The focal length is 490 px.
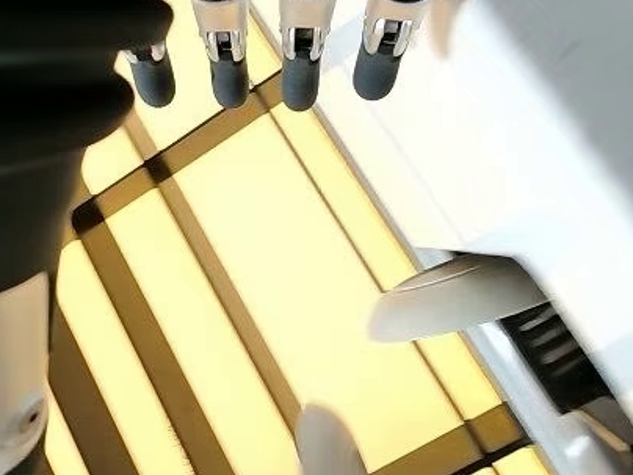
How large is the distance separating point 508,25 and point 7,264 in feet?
0.46

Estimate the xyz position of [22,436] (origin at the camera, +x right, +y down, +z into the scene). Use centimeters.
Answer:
(-4.7, 3.2, 7.4)

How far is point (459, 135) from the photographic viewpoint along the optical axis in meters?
0.19

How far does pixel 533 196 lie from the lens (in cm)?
16.4

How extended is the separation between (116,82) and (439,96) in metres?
0.15

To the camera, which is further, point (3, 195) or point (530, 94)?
point (530, 94)

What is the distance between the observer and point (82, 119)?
0.06m

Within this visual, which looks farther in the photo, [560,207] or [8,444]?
[560,207]

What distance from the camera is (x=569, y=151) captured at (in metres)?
0.14

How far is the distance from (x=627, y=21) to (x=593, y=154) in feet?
0.11

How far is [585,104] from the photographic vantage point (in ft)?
0.46

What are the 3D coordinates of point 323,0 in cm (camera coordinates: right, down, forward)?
(0.2, -6.3, 13.2)

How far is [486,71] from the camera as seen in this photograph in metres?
0.15

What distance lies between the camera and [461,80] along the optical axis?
0.549 ft

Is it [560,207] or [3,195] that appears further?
[560,207]

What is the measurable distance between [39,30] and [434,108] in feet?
0.54

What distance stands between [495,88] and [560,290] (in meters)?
0.07

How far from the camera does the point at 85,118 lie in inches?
2.26

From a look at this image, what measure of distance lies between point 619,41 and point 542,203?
0.05m

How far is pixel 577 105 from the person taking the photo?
141mm

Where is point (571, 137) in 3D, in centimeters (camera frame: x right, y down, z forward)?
(6.5, -2.6, 14.2)
